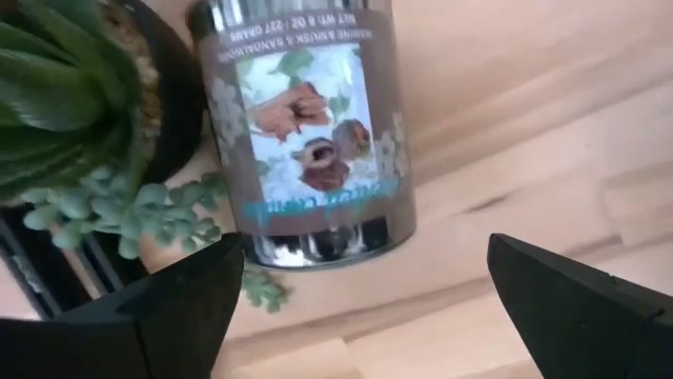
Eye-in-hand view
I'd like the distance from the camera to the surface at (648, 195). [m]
Close to 0.157 meters.
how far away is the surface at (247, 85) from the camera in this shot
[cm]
10.8 centimeters from the camera.
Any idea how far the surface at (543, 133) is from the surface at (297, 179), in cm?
I'd say 12.1 centimeters.
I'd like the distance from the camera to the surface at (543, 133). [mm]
The camera is 159 millimeters from the surface at (543, 133).
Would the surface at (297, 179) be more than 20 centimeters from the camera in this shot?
No.
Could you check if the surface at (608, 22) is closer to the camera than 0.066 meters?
No.
